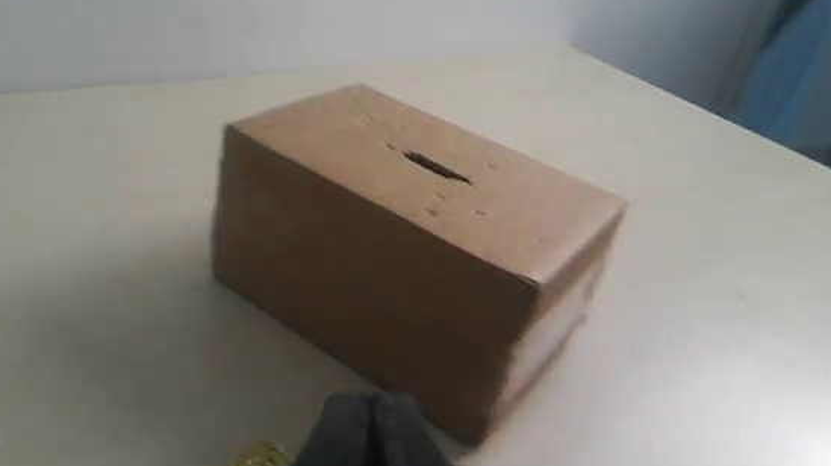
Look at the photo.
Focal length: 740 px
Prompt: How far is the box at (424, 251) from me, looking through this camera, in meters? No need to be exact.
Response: 0.36 meters

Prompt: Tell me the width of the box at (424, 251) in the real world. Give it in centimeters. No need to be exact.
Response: 22 centimeters

